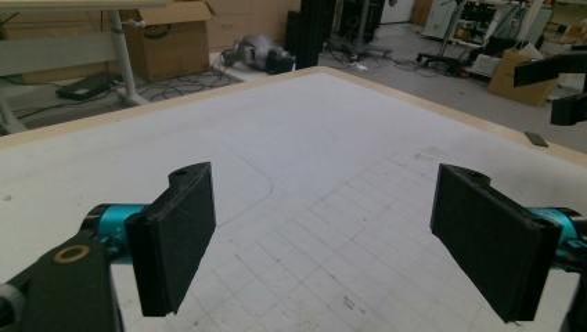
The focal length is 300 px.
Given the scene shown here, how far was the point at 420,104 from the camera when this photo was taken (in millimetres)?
555

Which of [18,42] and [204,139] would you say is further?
[18,42]

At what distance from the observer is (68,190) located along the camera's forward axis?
0.26 meters

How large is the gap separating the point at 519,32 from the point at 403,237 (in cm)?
374.8

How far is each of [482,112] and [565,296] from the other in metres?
2.44

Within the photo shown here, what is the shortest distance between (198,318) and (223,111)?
0.30 meters

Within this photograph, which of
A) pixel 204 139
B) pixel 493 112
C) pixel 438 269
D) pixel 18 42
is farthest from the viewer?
pixel 493 112

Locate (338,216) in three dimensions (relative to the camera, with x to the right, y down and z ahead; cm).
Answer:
(4.0, 4.5, 26.2)

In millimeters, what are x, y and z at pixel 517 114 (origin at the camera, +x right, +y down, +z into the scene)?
(1744, -394, 2307)

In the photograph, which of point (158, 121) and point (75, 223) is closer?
point (75, 223)

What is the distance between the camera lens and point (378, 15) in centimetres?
345.5

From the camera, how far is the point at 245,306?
0.19 metres

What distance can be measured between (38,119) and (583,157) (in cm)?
212.9

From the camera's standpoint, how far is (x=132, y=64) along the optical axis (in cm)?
218.9

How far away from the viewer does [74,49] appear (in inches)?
59.48

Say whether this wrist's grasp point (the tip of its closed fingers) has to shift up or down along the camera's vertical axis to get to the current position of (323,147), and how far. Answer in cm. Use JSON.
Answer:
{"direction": "up", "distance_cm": 2.8}

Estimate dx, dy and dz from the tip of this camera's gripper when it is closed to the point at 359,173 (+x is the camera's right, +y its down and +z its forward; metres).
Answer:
(0.060, 0.003, 0.207)

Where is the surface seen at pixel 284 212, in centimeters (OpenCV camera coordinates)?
(-0.7, 4.1, 26.0)

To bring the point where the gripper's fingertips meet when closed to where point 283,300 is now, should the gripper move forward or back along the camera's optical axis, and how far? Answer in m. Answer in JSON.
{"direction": "forward", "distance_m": 0.078}

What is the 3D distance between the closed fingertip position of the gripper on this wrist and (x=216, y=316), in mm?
122

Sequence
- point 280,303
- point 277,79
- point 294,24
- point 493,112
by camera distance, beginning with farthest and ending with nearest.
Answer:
1. point 294,24
2. point 493,112
3. point 277,79
4. point 280,303

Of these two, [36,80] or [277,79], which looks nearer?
[277,79]

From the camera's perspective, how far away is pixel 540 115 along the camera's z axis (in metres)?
2.34

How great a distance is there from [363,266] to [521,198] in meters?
0.21

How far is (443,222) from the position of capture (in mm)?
94

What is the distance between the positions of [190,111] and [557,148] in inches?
21.23

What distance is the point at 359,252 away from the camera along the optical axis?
0.751ft
